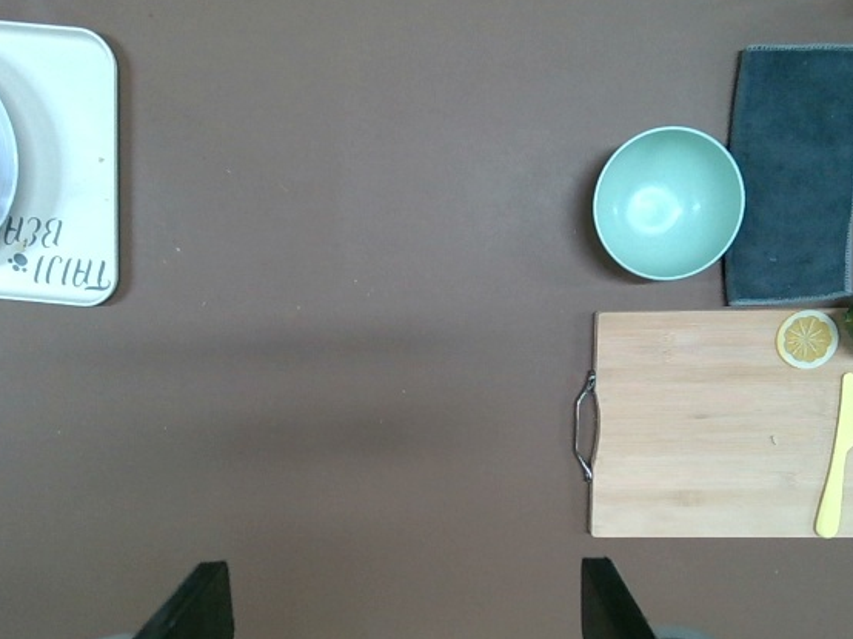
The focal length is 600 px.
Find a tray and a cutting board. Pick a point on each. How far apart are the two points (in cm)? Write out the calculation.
Tray: at (51, 253), depth: about 60.4 cm
Cutting board: at (715, 433), depth: about 60.2 cm
Difference across the image: about 70.1 cm
Depth difference = 60.4 - 60.2 = 0.2 cm
Distance = sqrt(difference across the image^2 + depth difference^2) = sqrt(70.1^2 + 0.2^2) = 70.1 cm
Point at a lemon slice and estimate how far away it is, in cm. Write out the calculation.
Pixel: (807, 337)
Edges: (776, 339), (838, 339)
Apparent span = 838 - 776 = 62 px
Physical span: about 6.0 cm
Depth = focal length * physical span / apparent span = 600 * 6.0 / 62 = 58.1 cm
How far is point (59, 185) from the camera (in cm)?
59.3
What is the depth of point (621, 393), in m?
0.600
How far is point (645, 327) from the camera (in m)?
0.589
